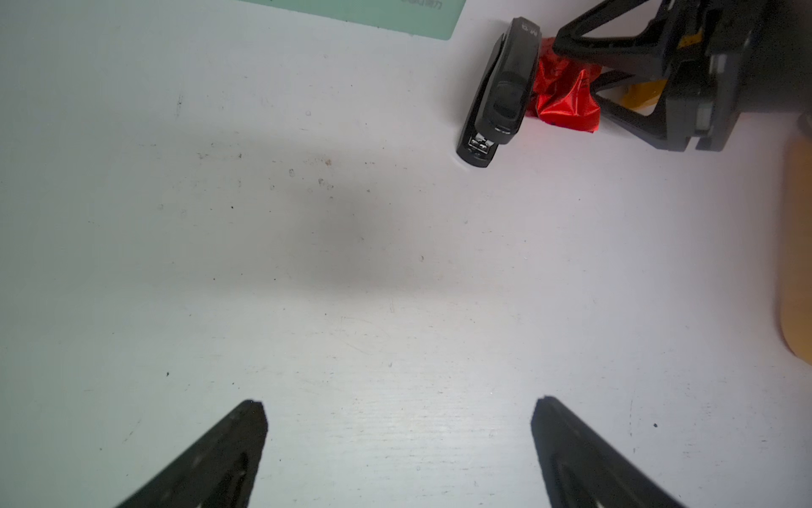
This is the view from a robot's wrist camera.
Operator: What distance along the pointing axis separates the jaws from the black stapler seen at (506, 87)?
A. 16.2 cm
B. 9.6 cm
Robot: A.
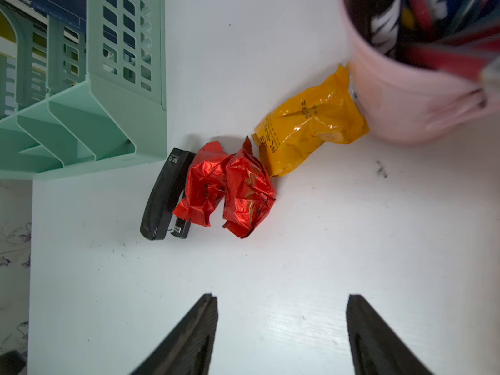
Operator: What distance along the pointing axis separates the jaws from the red tea bag seen at (249, 188)?
A. 6.0 cm
B. 11.7 cm
C. 3.1 cm
D. 22.6 cm
Robot: B.
